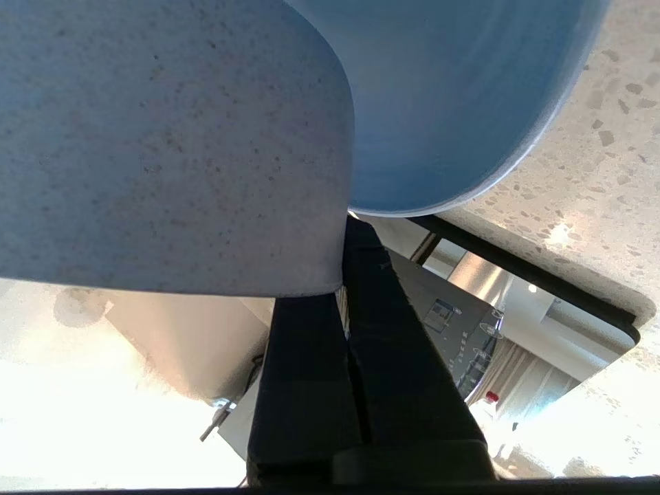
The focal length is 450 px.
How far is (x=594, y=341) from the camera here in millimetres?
167

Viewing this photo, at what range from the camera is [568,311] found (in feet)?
0.534

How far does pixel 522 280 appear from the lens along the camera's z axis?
16.8 centimetres

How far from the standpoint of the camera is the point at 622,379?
0.197 metres

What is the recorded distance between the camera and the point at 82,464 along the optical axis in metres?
0.748

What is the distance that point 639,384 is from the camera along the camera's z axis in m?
0.190
